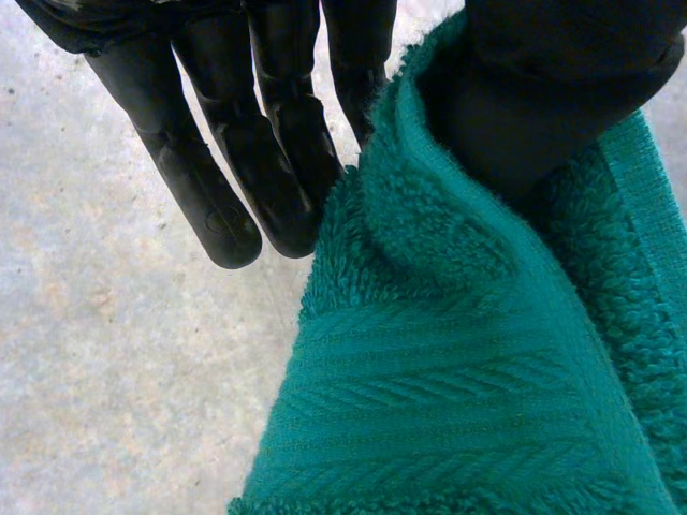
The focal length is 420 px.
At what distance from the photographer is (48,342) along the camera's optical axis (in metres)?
0.595

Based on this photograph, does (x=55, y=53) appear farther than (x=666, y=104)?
No

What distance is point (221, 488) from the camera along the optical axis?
0.638 m

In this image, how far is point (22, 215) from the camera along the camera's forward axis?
60.2cm

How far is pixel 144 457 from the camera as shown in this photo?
24.16 inches

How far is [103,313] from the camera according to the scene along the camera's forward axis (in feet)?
2.032

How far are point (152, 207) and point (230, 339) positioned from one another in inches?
9.42

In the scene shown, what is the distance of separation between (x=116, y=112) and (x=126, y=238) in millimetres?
201

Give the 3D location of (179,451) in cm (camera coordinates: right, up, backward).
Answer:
(-24.7, -28.6, -62.8)

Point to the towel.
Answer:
(451, 377)

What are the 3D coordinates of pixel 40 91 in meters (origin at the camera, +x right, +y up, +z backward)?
(-0.456, 0.254, -0.626)

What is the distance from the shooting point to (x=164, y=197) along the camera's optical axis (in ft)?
2.170

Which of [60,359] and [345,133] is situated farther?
[345,133]

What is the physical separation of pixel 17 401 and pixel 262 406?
1.102ft

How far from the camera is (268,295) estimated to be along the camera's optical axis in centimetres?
69.2

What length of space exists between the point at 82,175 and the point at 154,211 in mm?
114

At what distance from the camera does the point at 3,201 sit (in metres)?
0.597
